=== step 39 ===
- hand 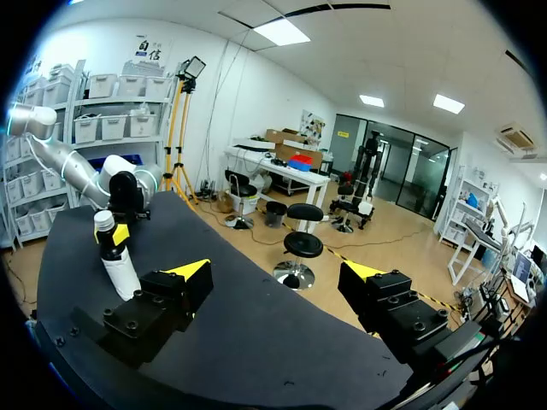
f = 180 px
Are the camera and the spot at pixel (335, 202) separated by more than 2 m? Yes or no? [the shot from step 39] Yes
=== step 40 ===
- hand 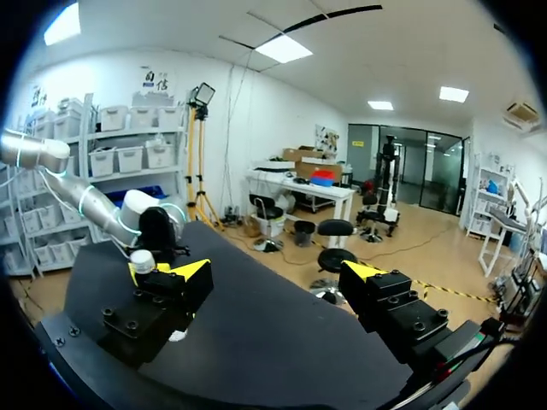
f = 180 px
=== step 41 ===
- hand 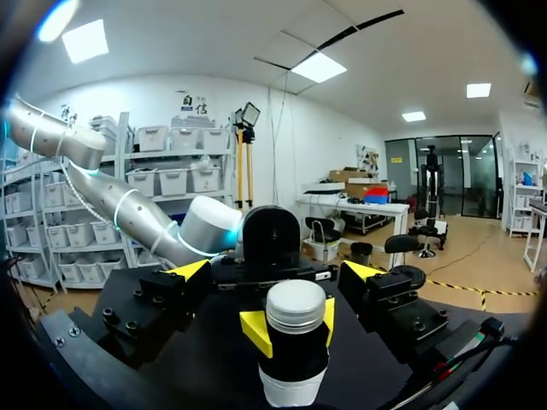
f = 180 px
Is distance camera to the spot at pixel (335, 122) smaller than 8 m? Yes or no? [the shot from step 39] Yes
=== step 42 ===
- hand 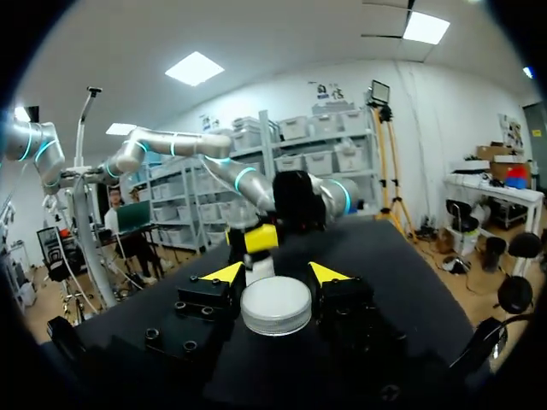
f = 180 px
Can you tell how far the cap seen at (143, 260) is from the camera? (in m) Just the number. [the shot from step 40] 0.21
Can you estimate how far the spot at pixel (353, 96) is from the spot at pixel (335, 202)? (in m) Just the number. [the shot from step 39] 3.00
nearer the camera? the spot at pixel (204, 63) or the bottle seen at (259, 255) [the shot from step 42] bottle seen at (259, 255)
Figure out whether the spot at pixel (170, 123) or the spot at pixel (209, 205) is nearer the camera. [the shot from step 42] spot at pixel (209, 205)
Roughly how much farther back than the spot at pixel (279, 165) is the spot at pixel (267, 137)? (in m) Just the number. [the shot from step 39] 1.00
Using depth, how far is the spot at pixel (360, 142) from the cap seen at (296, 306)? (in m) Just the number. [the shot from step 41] 4.64
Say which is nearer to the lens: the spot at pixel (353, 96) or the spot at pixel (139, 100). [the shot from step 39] spot at pixel (139, 100)
